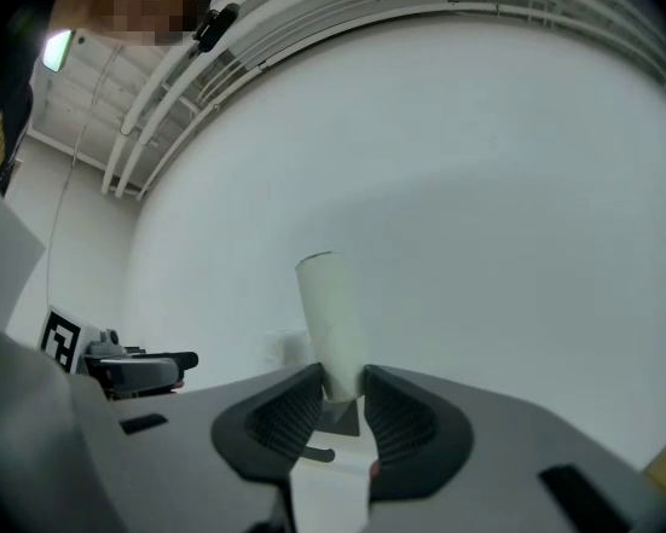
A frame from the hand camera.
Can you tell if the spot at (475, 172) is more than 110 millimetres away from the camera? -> Yes
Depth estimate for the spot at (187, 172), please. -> 785 millimetres
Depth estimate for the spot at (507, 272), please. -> 195 millimetres
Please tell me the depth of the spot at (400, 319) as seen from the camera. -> 247 millimetres
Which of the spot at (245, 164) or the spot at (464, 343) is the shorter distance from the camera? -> The spot at (464, 343)
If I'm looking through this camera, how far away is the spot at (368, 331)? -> 261 millimetres
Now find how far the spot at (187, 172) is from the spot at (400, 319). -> 1188 millimetres
